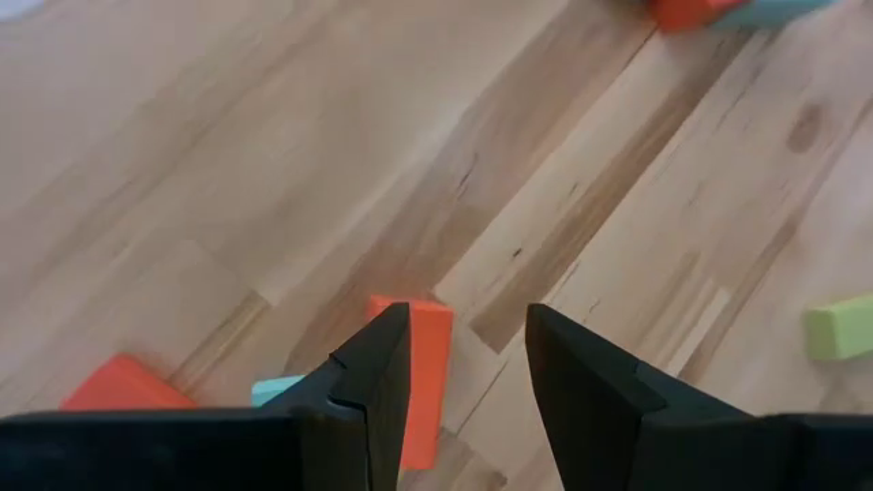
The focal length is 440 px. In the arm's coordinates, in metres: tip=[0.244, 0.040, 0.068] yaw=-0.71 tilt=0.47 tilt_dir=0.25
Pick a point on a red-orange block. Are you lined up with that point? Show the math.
Red-orange block: at (431, 315)
Going straight down, the gripper lands at: (423, 305)
Offset right in the picture: about 0.004 m
Offset up in the picture: about -0.005 m
Picture right, in the arm's axes = (cos(yaw), sin(yaw)) = (cos(-0.71), sin(-0.71)) = (0.758, -0.652)
Picture up, in the arm's axes = (-sin(yaw), cos(yaw)) = (0.652, 0.758)
Move = offset right * picture right + offset up * picture up = 0.004 * (0.758, -0.652) + (-0.005) * (0.652, 0.758) = (0.000, -0.006) m
Target = tip + move = (0.244, 0.040) + (0.000, -0.006) = (0.244, 0.034) m
Distance to move = sqrt(0.000^2 + (-0.006)^2) = 0.006 m
Lined up (within 0.02 m)? 0.006 < 0.02, so yes
